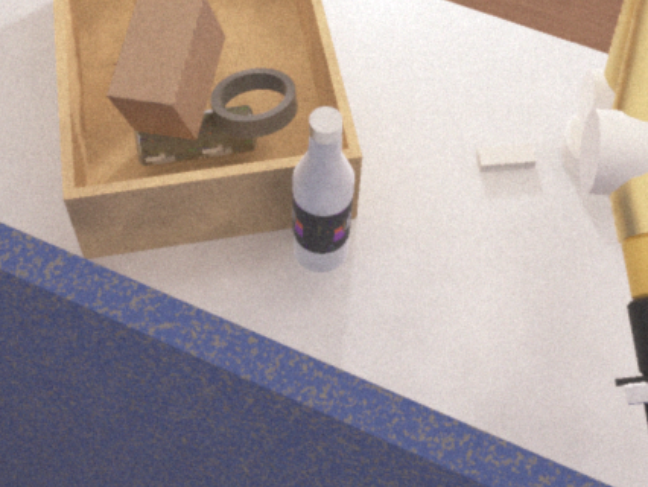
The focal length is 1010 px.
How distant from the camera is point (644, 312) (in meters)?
0.798

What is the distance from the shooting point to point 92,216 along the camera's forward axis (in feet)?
3.332

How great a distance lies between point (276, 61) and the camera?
1225 mm

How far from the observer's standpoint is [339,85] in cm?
105.9

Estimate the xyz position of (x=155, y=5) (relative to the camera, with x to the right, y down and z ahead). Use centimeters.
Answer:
(-17.7, -25.0, 103.8)

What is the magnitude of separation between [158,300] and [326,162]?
51.4 cm

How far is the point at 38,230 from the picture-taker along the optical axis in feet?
3.611

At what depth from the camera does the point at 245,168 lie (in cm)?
100.4

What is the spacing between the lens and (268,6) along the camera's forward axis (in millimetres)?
1271

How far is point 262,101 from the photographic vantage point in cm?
119.4

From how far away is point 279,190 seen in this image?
1.040 m

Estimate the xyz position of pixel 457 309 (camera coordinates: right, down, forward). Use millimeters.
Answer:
(139, 69, 1065)

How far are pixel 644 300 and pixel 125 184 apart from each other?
49.7cm

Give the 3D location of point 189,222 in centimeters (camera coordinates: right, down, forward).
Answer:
(-14.2, -2.2, 106.0)
